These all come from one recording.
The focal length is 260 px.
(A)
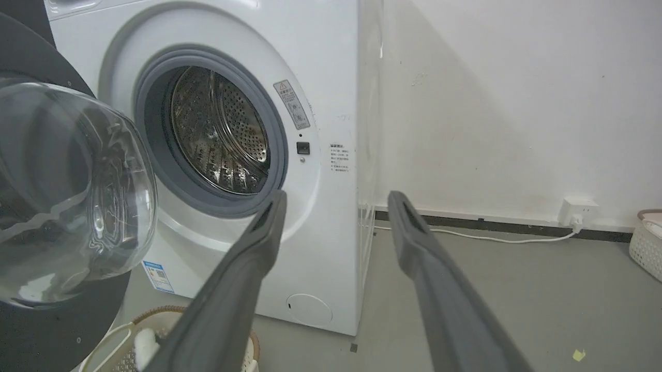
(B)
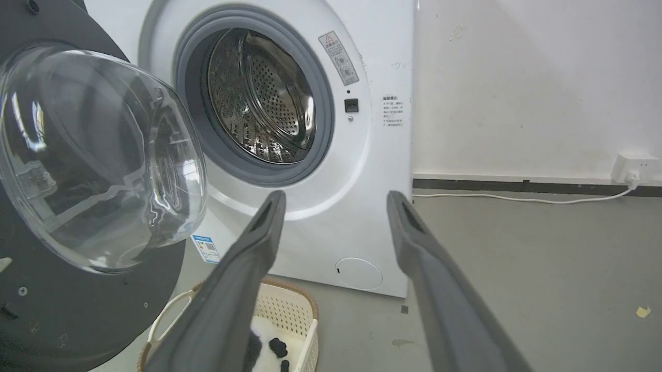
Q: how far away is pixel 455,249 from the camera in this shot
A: 28.9 inches.
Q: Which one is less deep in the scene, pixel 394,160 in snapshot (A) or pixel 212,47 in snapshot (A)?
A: Pixel 212,47 in snapshot (A).
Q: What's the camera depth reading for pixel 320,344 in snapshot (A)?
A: 23.8 inches.
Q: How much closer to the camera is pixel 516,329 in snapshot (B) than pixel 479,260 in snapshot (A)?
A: 12.0 inches.
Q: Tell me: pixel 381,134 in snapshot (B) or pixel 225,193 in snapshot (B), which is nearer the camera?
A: Pixel 381,134 in snapshot (B).
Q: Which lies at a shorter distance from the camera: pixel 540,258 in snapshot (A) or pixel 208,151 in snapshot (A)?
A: Pixel 208,151 in snapshot (A).
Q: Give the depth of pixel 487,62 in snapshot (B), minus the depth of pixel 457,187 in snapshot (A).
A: -6.8 inches.
